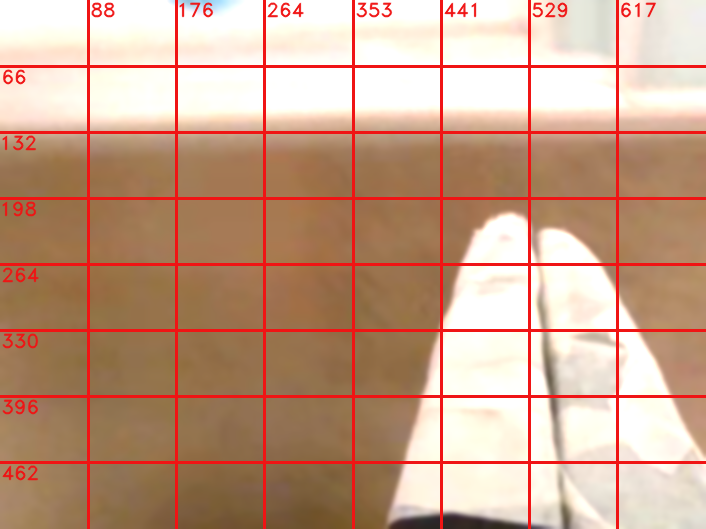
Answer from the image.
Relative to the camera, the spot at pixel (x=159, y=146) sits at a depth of 107.0 cm.
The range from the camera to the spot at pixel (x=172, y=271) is 102.4 cm.
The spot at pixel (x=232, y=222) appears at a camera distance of 102.0 cm.
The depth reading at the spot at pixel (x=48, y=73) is 105.0 cm.
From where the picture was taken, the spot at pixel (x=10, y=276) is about 108.1 cm away.
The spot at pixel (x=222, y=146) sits 104.6 cm from the camera.
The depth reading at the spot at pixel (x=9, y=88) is 106.1 cm.
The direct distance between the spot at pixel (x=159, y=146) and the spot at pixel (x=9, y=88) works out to 19.1 cm.
